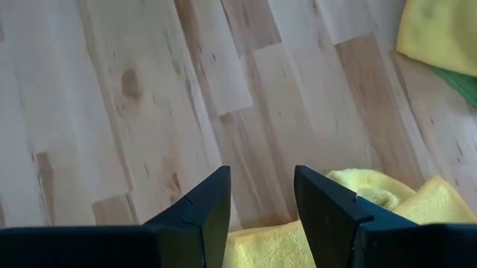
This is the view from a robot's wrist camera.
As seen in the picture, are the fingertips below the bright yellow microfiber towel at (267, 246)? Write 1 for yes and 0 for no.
0.
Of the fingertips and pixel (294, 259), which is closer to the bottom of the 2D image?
Pixel (294, 259).
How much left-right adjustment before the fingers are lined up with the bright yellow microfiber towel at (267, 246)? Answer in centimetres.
0.8 centimeters to the right.
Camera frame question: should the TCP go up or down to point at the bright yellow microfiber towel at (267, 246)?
Down.
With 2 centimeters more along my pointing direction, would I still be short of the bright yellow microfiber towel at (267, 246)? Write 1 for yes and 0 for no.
1
